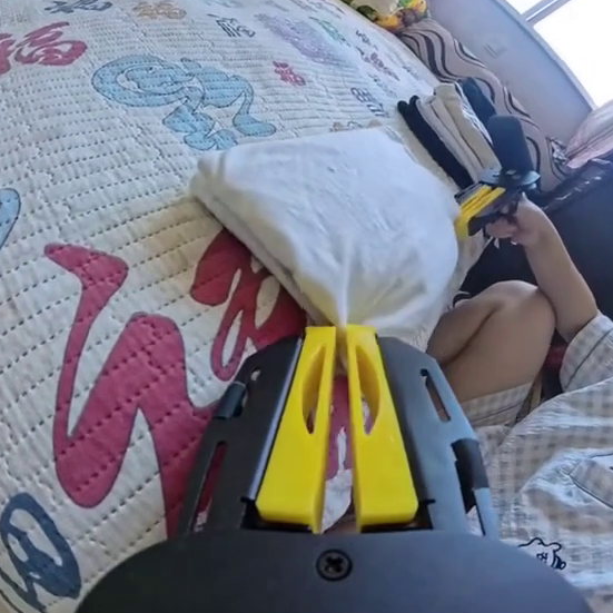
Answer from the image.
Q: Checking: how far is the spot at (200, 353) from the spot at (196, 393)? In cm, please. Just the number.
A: 1.9
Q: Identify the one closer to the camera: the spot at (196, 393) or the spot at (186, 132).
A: spot at (196, 393)
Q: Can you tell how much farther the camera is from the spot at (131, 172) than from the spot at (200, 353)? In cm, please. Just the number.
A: 2.9
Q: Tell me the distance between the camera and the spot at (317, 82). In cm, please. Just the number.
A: 36.0
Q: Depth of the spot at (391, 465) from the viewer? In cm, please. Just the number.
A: 6.6
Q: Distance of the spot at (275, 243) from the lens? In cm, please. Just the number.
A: 16.2
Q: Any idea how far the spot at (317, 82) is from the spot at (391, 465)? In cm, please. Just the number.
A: 44.9
